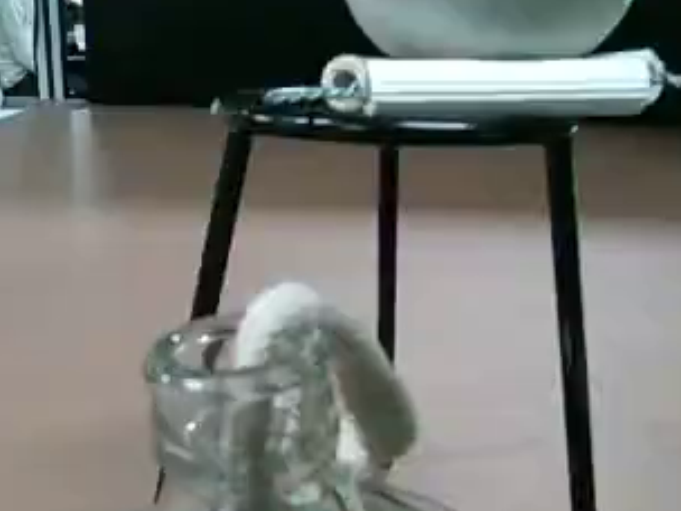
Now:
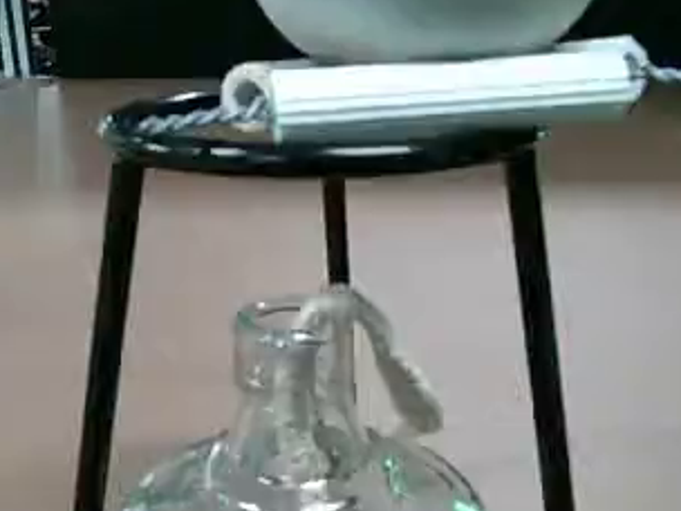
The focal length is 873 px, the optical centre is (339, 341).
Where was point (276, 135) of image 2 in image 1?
[368, 110]
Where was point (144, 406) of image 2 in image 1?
hidden
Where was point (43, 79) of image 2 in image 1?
[75, 102]
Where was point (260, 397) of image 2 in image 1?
moved
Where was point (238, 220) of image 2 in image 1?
[270, 235]
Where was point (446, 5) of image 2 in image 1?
[507, 15]
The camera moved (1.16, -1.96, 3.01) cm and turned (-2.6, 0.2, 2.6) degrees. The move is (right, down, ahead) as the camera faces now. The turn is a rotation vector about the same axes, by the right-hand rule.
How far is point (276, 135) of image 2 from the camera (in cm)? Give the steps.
Same point in image 1: (368, 110)
Lens distortion: small
Corrected for the turn = (368, 110) rotated by (2.6, -0.2, -2.6) degrees = (354, 66)
Disparity in x = 354 - 276 = 78 px
Pixels from centre = 354 - 339 = 15 px
Depth = (focal length * move right - pixels from centre * move ahead) / disparity = (873 * 1.16 - 15 * 3.01) / 78 = (1012.68 - 45.15) / 78 = 967.53 / 78 = 12.4 cm
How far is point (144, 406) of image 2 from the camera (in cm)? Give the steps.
Same point in image 1: hidden, so can't triangulate
Depth by eye: about 33.0 cm
